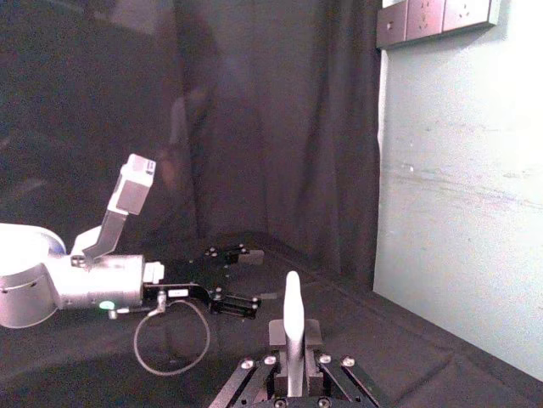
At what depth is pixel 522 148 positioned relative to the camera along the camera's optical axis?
2.063ft

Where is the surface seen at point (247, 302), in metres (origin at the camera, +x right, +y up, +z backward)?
(-0.027, -0.110, -0.379)

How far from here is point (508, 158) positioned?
2.132 ft

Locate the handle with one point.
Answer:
(292,307)

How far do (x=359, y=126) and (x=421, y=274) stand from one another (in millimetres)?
414

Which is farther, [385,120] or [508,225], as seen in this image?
[385,120]

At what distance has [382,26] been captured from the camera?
80.6 centimetres

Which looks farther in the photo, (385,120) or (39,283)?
(385,120)

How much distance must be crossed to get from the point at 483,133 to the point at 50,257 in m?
0.774

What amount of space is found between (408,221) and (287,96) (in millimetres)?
446

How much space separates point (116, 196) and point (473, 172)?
70.5cm

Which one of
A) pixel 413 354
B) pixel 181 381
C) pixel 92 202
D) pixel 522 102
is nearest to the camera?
pixel 181 381

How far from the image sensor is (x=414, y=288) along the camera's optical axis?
2.860ft

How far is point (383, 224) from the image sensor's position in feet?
3.065

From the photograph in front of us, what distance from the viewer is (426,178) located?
80.4 centimetres

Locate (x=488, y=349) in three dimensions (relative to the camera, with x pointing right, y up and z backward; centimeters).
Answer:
(47.8, -31.9, -72.8)

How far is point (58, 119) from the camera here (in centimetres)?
68.3

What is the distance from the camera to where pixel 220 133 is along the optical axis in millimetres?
820
